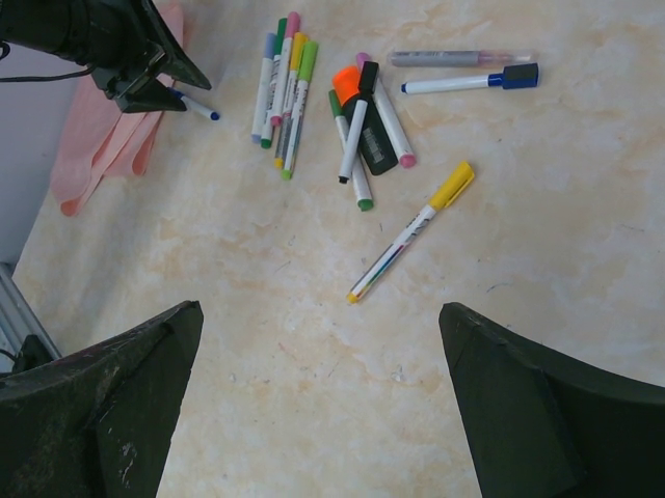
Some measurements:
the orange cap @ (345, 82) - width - 23 millimetres
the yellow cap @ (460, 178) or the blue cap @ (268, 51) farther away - The blue cap
